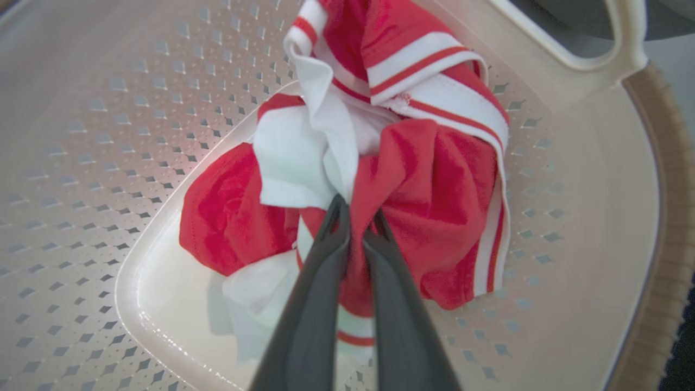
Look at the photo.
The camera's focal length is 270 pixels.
> Looking at this photo, what's the depth of the spot at (157, 35)? (Unit: cm) Leave out the unit.
10.3
> Looking at this photo, what's the depth of the spot at (176, 178)? (Unit: cm) Leave out the unit.
16.7
> Looking at this photo, what's the depth of the spot at (73, 64)? (Unit: cm) Leave out the unit.
8.6
> Looking at this photo, what's the depth of the spot at (124, 284)? (Unit: cm) Leave out the unit.
17.0
> Looking at this photo, what's the depth of the spot at (197, 244)? (Unit: cm) Leave out the unit.
15.6
> Looking at this photo, what's the depth of the spot at (556, 260)? (Unit: cm) Leave out the unit.
13.9
> What depth does the camera see the spot at (95, 67) at? (Unit: cm) Leave out the unit.
9.2
> I'm wondering how far the spot at (95, 67) is from the spot at (124, 284). (Unit: cm) Leave out the unit.
14.5
